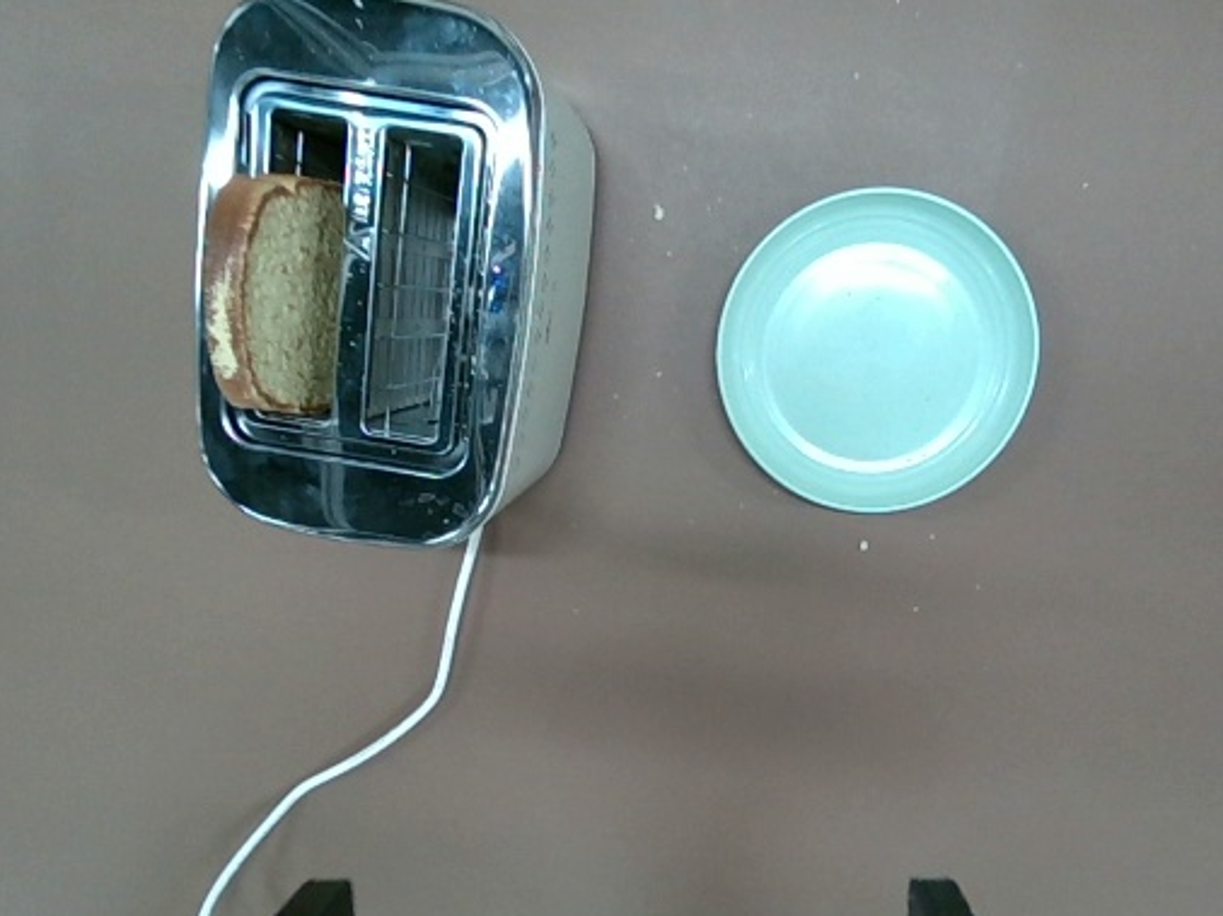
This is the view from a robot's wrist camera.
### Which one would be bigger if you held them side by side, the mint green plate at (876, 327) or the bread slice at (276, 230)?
the mint green plate

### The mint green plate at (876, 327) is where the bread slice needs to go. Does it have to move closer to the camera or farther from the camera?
farther

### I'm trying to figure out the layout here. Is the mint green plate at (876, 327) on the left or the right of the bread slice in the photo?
right

